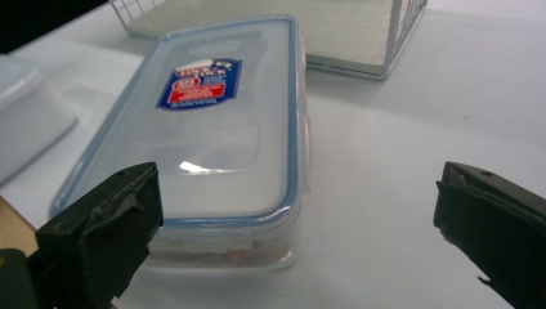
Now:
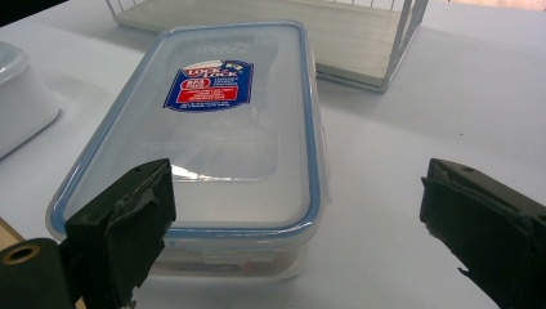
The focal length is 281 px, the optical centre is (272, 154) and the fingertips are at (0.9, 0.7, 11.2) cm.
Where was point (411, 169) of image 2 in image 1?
[413, 156]
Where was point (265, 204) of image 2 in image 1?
[246, 193]
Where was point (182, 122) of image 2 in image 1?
[172, 121]
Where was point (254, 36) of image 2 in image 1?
[245, 34]
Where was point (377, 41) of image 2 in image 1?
[378, 28]
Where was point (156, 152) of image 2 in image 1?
[147, 150]
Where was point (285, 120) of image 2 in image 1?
[269, 112]
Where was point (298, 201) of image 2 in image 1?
[276, 189]
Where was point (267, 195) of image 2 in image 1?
[247, 185]
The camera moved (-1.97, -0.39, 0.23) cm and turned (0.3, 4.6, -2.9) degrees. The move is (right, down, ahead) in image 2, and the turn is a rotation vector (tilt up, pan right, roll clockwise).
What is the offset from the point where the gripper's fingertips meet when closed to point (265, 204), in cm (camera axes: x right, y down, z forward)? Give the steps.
Match in image 1: (246, 193)
Lens distortion: small
With the camera's turn undone = (246, 193) rotated by (-0.3, -4.6, 2.9) degrees = (221, 193)
Disparity in x = 221 − 265 = -44 px
Pixels from centre = 221 − 272 = -51 px
Depth = (focal length × move right − pixels from centre × move ahead) / disparity = (281 × (-1.97) − (-51) × 0.23) / (-44) = (-553.57 − (-11.73)) / (-44) = -541.84 / (-44) = 12.3 cm
Right of the camera = (x − centre x) × depth / focal length = (265 − 272) × 12.3 / 281 = -0.3 cm
Down from the camera = (y − centre y) × depth / focal length = (204 − 154) × 12.3 / 281 = 2.2 cm
From the fingertips = (right, down, depth) − fingertips = (-0.3, 2.2, 12.3) − (0.9, 0.7, 11.2) = (-1.2, 1.5, 1.1) cm
Between the fingers? maybe
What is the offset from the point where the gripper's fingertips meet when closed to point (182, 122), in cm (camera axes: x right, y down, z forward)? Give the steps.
Match in image 1: (172, 121)
Lens distortion: small
With the camera's turn undone = (172, 121) rotated by (-0.3, -4.6, 2.9) degrees = (148, 116)
Disparity in x = 148 − 182 = -34 px
Pixels from centre = 148 − 272 = -124 px
Depth = (focal length × move right − pixels from centre × move ahead) / disparity = (281 × (-1.97) − (-124) × 0.23) / (-34) = (-553.57 − (-28.52)) / (-34) = -525.05 / (-34) = 15.4 cm
Right of the camera = (x − centre x) × depth / focal length = (182 − 272) × 15.4 / 281 = -4.9 cm
Down from the camera = (y − centre y) × depth / focal length = (122 − 154) × 15.4 / 281 = -1.8 cm
From the fingertips = (right, down, depth) − fingertips = (-4.9, -1.8, 15.4) − (0.9, 0.7, 11.2) = (-5.8, -2.5, 4.2) cm
Between the fingers? no
